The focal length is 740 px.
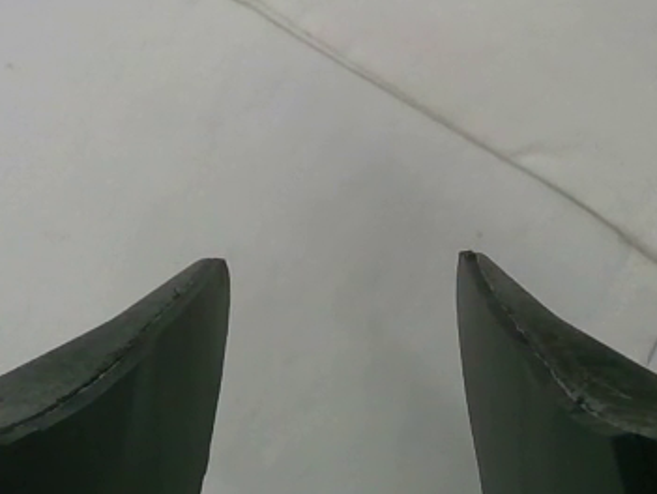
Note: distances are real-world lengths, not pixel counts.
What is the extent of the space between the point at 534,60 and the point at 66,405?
195mm

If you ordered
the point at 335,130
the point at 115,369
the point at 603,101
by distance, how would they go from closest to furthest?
the point at 115,369 → the point at 603,101 → the point at 335,130

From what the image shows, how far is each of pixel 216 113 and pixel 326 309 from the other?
78mm

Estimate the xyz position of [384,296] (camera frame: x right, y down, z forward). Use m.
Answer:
(0.018, 0.016, 0.242)

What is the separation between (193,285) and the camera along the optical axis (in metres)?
0.12

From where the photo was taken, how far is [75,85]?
27.0 centimetres

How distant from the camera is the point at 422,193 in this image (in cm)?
24.1

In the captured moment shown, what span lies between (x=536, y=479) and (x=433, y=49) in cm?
18.4

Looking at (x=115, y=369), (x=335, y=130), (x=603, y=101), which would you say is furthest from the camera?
(x=335, y=130)

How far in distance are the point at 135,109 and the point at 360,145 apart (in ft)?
0.27

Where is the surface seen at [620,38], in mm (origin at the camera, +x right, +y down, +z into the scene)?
(92, -65, 223)

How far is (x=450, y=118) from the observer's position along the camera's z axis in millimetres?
238

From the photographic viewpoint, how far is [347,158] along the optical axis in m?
0.25

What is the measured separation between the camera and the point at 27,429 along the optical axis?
0.230 feet

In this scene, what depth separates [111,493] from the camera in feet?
0.28

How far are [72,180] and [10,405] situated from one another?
0.20m

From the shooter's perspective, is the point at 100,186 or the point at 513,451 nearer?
the point at 513,451

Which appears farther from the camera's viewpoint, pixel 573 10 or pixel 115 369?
pixel 573 10

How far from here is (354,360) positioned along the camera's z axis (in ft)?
0.80

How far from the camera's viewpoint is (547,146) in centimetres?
23.1

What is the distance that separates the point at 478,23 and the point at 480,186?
0.178ft

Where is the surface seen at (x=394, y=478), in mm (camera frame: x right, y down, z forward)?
(21, 72, 239)
